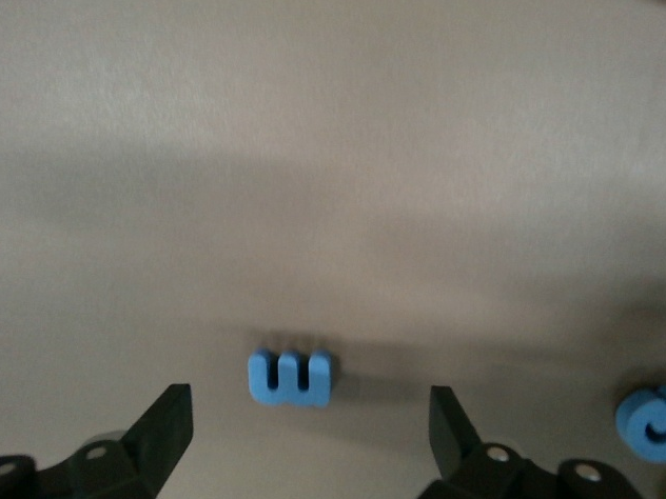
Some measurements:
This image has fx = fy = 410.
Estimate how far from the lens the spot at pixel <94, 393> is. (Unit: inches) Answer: 7.8 inches
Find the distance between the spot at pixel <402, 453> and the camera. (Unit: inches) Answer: 7.5 inches
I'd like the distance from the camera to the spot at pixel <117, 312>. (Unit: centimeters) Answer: 18.9 centimeters
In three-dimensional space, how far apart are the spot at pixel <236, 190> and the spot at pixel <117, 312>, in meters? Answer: 0.082 meters
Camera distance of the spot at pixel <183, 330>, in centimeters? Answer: 18.8 centimeters
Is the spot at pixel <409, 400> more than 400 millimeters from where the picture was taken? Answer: No
